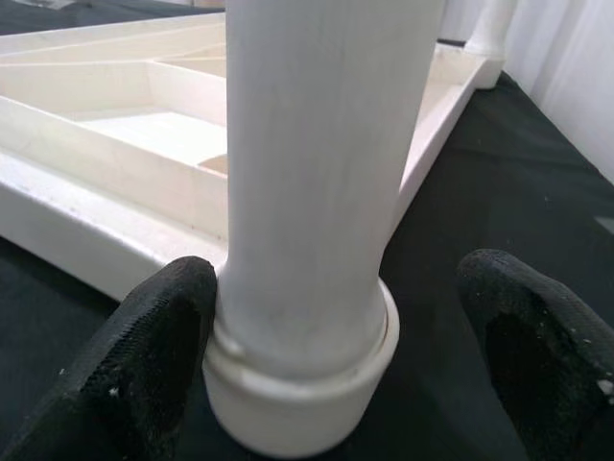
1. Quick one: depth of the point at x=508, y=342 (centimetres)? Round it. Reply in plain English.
That's 8 cm.
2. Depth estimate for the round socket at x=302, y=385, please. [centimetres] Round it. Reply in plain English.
The depth is 9 cm.
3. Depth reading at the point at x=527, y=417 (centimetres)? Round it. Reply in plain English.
Close to 7 cm.
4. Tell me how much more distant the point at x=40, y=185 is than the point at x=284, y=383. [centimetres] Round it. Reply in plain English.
Close to 5 cm.
